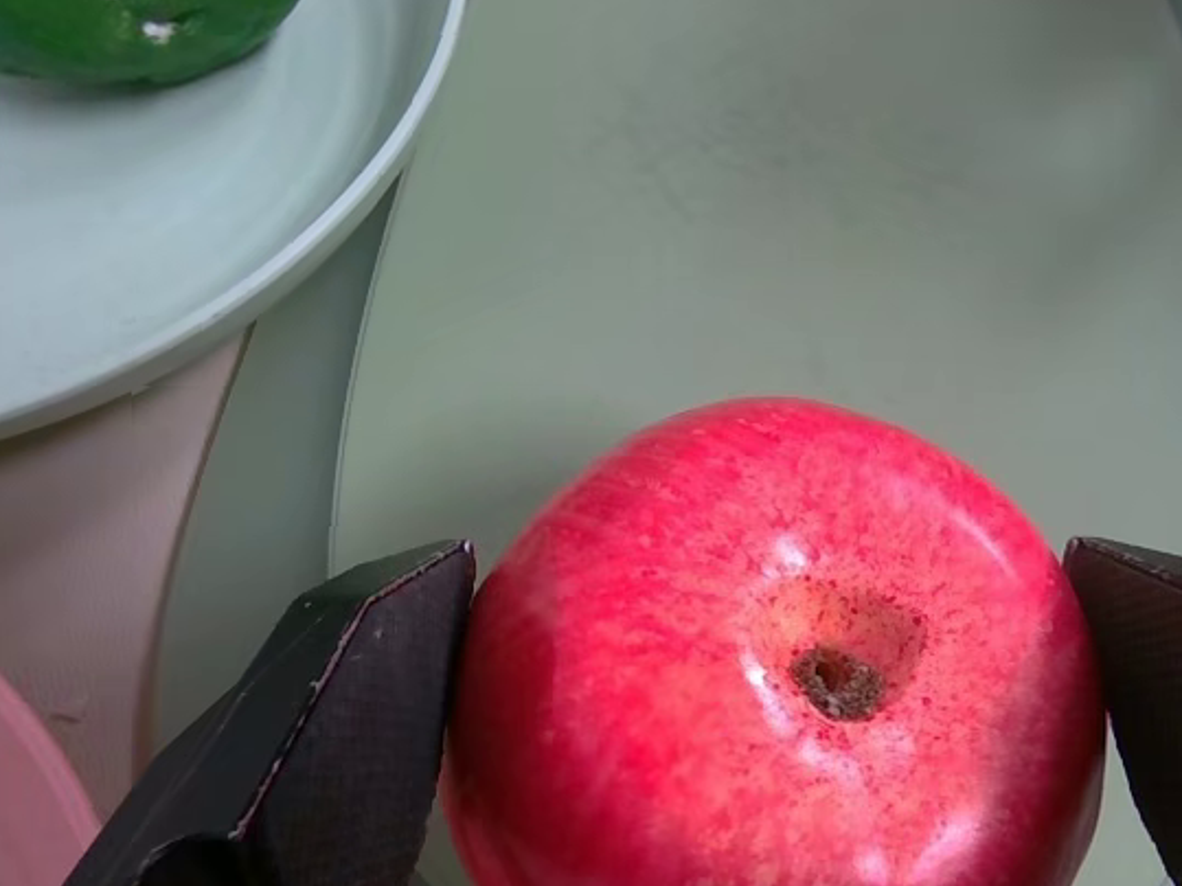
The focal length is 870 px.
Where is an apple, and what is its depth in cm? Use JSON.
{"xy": [773, 759], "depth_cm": 7.4}
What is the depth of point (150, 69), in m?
0.15
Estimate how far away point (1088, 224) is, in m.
0.19
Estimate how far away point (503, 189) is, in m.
0.17
